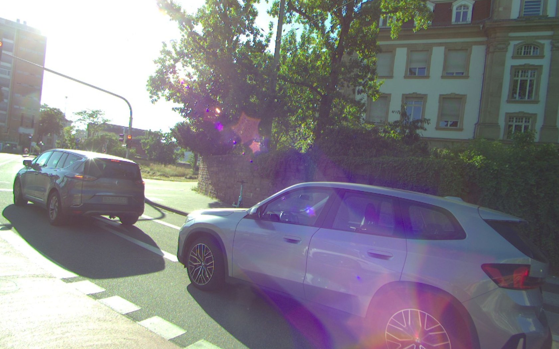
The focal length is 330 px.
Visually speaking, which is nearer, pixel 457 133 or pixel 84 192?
pixel 84 192

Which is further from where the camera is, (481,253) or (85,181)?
(85,181)

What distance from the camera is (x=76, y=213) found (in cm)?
659

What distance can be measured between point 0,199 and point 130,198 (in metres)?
5.29

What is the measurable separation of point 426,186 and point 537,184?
243 centimetres

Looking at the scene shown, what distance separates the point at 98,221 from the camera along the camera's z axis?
8.18 m

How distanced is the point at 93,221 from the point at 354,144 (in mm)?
8407

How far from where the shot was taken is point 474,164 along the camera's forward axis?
8948 mm

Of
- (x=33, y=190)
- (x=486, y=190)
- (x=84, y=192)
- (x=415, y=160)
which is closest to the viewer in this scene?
(x=84, y=192)

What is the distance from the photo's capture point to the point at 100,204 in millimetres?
6876

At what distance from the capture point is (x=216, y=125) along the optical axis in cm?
1867

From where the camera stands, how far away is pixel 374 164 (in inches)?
412

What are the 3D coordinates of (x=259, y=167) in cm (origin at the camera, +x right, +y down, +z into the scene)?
(-86, -30, 1416)

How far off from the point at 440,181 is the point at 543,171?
224cm

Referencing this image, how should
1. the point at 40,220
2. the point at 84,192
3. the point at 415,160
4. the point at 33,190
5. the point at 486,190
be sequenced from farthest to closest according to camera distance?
the point at 415,160 > the point at 486,190 > the point at 33,190 > the point at 40,220 > the point at 84,192

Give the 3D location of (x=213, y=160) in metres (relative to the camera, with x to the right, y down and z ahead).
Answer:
(-3.83, -0.79, 18.94)

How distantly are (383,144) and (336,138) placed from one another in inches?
64.6

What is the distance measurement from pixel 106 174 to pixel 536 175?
1003 centimetres

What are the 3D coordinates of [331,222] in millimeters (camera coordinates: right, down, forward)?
(545, 487, 3485)

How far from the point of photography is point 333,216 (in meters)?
3.47

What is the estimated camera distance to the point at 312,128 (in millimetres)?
20710

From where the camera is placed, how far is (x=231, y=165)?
16.6 meters

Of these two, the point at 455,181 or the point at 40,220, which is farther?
the point at 455,181
